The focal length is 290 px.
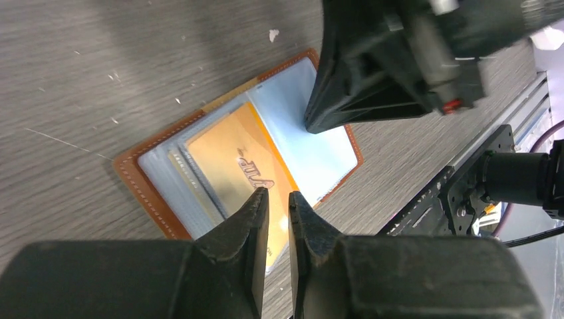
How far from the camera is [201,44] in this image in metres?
0.17

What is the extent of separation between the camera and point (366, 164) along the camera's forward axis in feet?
0.84

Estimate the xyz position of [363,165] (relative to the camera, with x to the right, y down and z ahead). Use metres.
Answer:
(0.072, 0.004, 0.254)

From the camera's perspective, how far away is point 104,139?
14.5cm

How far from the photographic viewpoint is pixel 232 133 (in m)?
0.16

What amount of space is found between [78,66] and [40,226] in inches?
3.05

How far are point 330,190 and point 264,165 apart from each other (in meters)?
0.07

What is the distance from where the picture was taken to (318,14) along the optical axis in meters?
0.22

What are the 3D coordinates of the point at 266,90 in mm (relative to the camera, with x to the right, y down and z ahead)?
(-10, -45, 182)

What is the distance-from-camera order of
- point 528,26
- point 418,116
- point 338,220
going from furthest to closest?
1. point 338,220
2. point 418,116
3. point 528,26

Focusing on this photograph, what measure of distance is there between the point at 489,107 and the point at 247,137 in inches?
15.33

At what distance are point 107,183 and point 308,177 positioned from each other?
0.12m

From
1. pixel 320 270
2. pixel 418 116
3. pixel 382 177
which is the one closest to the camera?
pixel 320 270

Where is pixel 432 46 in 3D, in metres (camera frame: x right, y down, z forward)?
(0.050, -0.038, 0.094)

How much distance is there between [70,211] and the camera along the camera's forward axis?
13.8 centimetres

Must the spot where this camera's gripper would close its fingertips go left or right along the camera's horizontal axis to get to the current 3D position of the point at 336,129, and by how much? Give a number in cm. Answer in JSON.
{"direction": "right", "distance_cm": 4.4}

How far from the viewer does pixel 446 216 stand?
0.33 m

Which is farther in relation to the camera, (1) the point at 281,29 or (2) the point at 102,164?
(1) the point at 281,29

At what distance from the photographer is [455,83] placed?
0.12 m

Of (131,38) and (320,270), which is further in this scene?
(131,38)

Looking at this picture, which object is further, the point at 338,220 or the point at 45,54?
the point at 338,220

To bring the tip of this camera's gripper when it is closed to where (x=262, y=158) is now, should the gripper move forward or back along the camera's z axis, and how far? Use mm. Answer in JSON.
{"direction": "forward", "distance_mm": 26}

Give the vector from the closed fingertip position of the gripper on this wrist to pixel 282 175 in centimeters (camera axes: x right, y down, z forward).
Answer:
(0.3, -0.9, 3.7)

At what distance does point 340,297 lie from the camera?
3.7 cm

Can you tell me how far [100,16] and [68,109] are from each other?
49mm

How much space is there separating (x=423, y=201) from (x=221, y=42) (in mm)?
259

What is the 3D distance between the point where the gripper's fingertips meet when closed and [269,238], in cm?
3.7
